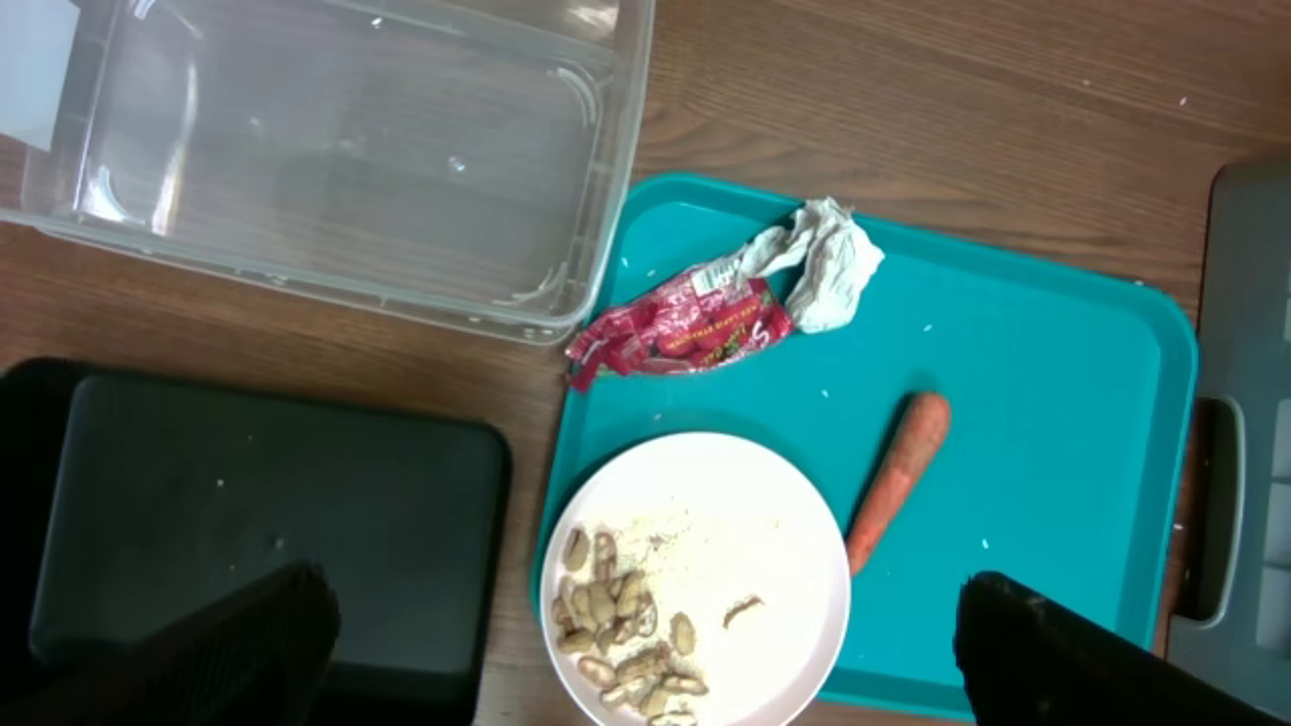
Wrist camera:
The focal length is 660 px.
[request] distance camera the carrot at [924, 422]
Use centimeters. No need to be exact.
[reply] 40
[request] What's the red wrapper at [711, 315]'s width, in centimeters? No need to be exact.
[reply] 5
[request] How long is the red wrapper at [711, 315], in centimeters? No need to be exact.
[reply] 13
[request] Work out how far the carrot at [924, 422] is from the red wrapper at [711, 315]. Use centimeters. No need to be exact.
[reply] 15
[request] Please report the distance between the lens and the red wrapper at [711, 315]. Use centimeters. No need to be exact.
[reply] 40
